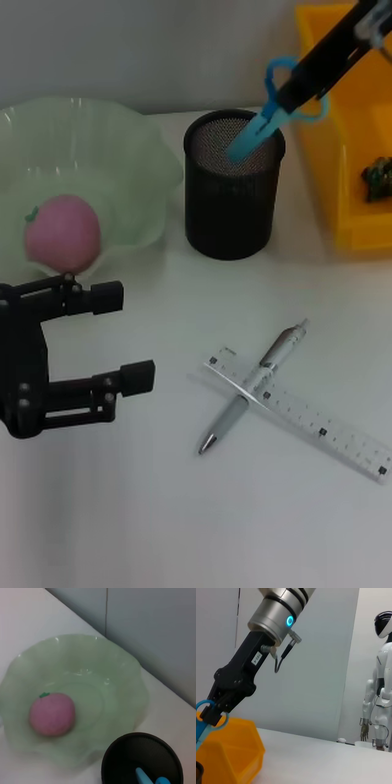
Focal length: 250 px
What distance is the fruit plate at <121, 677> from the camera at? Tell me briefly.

About 15.8 inches.

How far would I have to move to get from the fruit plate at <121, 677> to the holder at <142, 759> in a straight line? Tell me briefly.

Roughly 6.0 inches in a straight line.

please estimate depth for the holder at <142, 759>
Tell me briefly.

Close to 11.3 inches.

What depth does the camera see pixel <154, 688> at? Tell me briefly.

It's roughly 16.8 inches from the lens.

